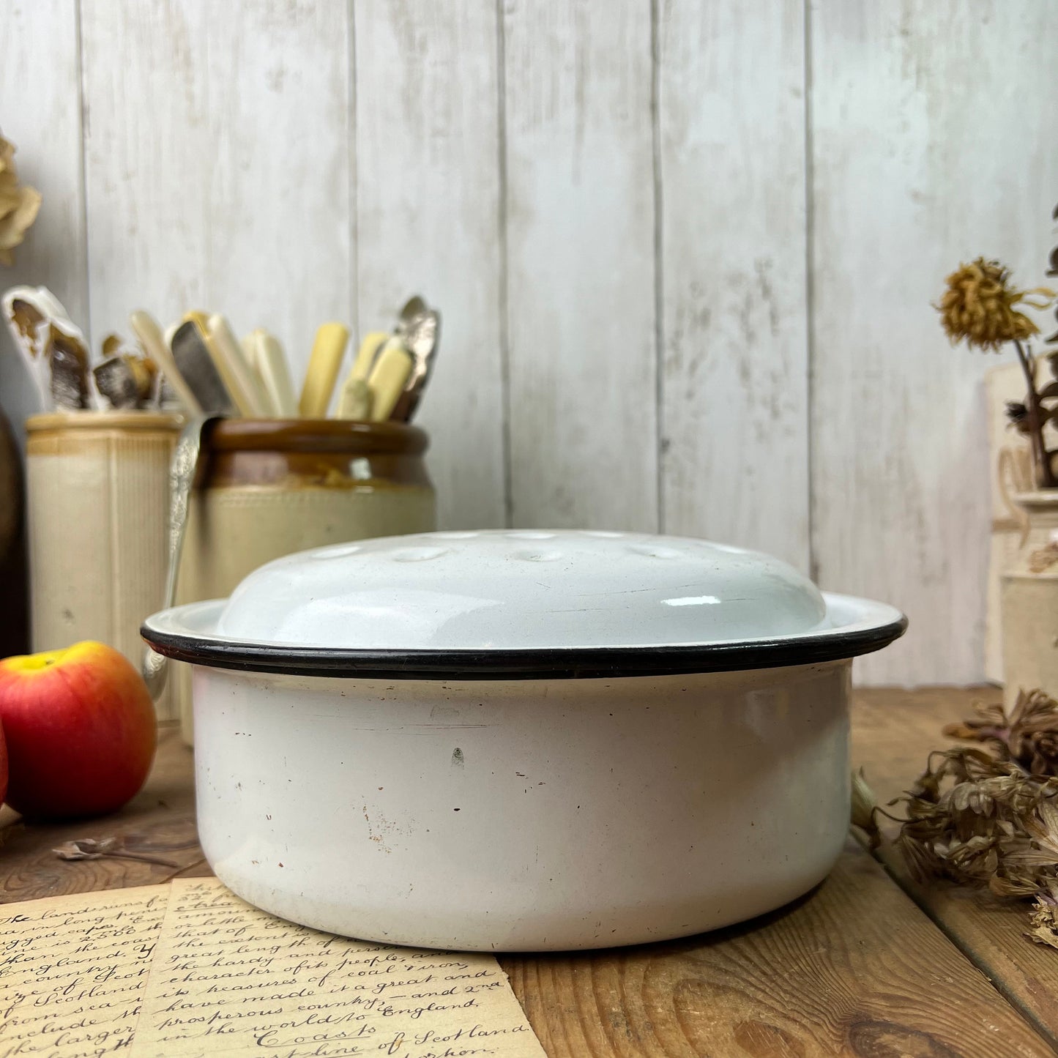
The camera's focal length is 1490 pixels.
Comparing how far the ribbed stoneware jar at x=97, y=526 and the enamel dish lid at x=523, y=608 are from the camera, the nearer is the enamel dish lid.
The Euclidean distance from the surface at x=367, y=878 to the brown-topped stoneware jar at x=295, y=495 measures 10in.
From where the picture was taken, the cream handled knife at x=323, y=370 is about 30in away.
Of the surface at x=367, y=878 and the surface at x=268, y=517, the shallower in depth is the surface at x=367, y=878.
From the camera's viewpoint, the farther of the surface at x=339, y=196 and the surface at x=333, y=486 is the surface at x=339, y=196.
